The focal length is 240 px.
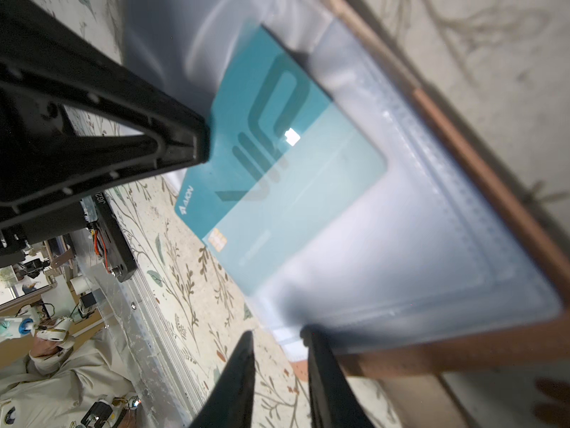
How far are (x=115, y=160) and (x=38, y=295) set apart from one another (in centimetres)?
103.2

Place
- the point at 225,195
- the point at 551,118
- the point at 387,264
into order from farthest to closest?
the point at 225,195 → the point at 387,264 → the point at 551,118

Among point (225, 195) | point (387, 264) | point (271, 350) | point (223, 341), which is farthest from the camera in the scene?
point (223, 341)

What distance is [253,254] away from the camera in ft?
0.320

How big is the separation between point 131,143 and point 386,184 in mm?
84

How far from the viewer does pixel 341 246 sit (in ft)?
0.238

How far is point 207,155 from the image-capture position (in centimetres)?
9.4

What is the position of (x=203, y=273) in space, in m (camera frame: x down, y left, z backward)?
(0.035, 0.052, -0.153)

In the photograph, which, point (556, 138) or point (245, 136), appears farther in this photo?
point (245, 136)

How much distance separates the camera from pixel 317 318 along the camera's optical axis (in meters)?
0.089

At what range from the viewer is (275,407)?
144 mm

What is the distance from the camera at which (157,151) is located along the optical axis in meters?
0.083

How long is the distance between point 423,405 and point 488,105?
0.081 meters

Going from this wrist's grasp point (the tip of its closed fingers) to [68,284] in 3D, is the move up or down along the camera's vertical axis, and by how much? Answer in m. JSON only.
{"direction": "down", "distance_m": 0.157}

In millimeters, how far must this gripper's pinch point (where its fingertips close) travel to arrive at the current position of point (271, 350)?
37

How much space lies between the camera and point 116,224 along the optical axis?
25.4cm

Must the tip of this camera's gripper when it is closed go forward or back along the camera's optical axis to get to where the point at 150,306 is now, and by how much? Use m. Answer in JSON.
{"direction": "forward", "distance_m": 0.172}

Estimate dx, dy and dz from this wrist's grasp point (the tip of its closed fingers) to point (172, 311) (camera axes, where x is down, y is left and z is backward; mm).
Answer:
(32, 101, -120)

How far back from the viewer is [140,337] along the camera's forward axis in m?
0.350

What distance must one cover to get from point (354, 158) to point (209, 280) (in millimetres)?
122

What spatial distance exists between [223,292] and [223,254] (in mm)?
43

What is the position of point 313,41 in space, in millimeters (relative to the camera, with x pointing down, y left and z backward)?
(-40, -7, -60)

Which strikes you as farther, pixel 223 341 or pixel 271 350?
pixel 223 341

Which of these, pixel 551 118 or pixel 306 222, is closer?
pixel 551 118

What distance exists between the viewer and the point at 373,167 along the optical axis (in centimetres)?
5.9

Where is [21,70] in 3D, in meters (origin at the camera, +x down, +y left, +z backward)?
(-0.037, 0.072, -0.065)
